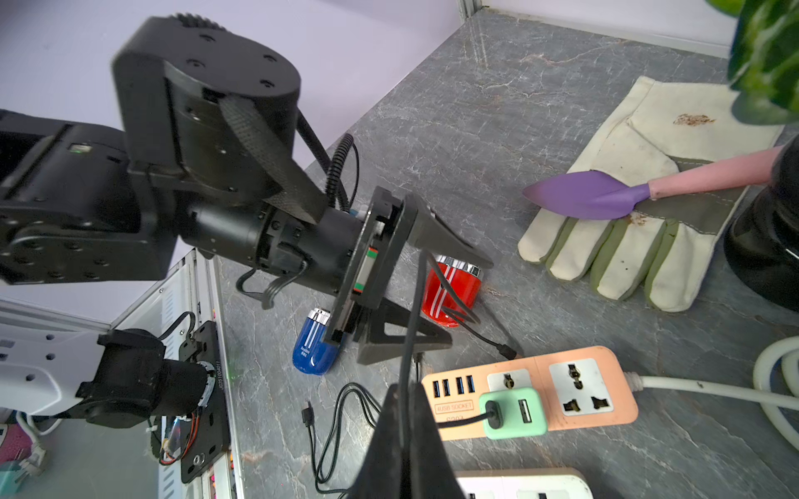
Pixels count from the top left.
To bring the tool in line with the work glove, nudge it right.
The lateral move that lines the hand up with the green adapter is 7.7 centimetres to the right.
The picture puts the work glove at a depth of 29.4 centimetres.
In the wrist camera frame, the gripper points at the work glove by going up.
